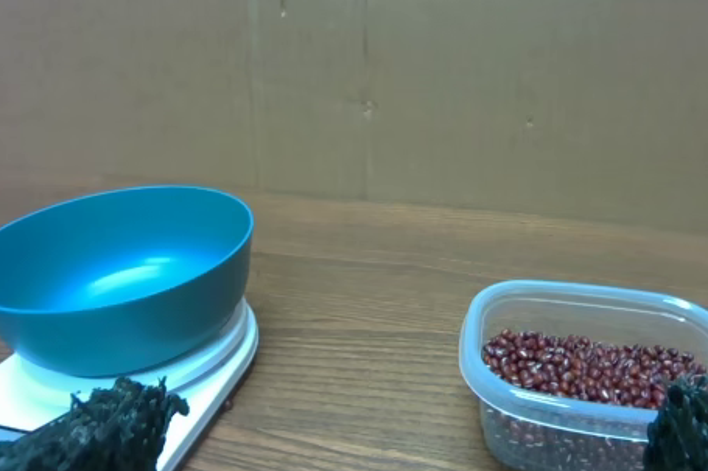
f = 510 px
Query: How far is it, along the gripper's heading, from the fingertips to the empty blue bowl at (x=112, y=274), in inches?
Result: 10.2 inches forward.
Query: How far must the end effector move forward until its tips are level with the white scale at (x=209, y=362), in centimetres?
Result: 18.2 centimetres.
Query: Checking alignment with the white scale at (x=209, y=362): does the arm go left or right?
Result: I'm going with left.
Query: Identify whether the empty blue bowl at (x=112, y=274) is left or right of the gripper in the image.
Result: Left!
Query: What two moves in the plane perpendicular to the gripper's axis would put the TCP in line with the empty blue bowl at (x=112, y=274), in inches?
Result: Go 9.1 inches left and 4.8 inches down.
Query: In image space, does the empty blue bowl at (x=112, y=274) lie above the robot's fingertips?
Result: Yes.
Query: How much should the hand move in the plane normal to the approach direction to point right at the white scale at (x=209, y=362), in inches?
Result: Go 5.2 inches left and 5.5 inches down.
